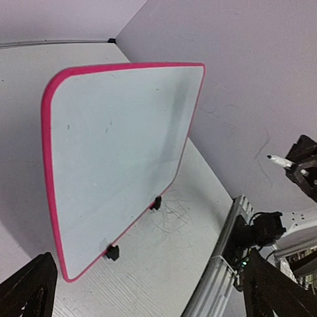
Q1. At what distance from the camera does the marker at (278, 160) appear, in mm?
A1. It's about 227 millimeters away.

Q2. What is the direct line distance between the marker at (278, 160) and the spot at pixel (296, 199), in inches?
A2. Around 23.1 inches.

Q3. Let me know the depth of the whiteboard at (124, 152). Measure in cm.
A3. Approximately 26.0 centimeters.

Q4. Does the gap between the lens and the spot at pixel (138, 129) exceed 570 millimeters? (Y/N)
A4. N

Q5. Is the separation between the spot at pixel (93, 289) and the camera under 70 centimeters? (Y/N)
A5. Y

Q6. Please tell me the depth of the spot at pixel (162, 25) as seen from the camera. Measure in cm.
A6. Approximately 66.6 centimeters.

